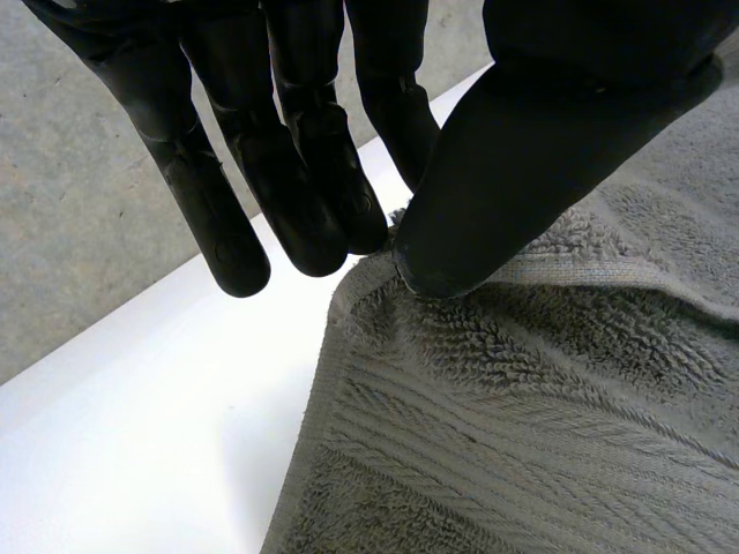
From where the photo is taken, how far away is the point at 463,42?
83.2 centimetres

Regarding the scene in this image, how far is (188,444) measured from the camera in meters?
0.297

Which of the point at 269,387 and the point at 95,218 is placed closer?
the point at 269,387

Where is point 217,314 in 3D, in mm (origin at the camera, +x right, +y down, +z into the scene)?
(-151, 33, 447)

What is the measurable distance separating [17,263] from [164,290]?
16.7 cm

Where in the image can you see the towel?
(520, 438)

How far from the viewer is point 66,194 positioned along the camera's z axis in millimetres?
549

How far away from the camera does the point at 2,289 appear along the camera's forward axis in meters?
0.536

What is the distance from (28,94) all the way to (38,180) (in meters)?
0.096

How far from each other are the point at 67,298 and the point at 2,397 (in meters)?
0.131

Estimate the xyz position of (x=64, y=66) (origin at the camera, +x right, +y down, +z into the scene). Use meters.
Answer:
(-0.356, -0.250, 0.522)

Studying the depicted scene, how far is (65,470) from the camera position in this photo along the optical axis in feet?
1.092

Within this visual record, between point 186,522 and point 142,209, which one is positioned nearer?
point 186,522

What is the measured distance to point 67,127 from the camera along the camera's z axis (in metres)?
0.535

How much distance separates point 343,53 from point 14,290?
55.9 centimetres

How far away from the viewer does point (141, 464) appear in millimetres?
300

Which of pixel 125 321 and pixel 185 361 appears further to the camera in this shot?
pixel 125 321

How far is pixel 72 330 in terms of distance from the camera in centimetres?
58.3
